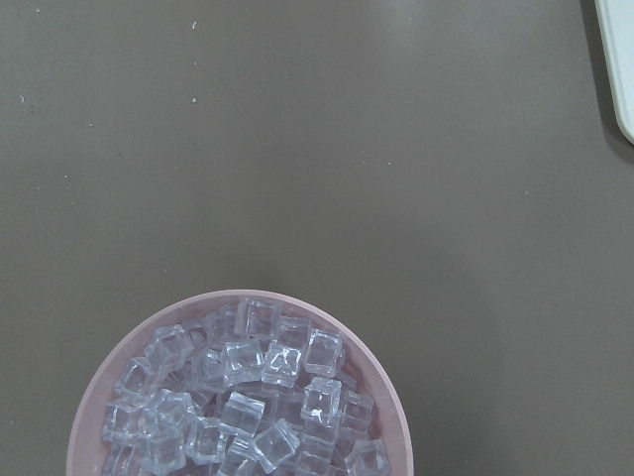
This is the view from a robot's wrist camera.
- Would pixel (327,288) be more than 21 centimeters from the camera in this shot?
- yep
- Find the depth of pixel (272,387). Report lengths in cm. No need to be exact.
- about 30 centimeters
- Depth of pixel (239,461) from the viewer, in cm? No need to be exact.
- about 29 centimeters
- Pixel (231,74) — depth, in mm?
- about 402 millimeters
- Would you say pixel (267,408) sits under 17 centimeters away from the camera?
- nope
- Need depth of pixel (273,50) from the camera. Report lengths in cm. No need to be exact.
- about 40 centimeters
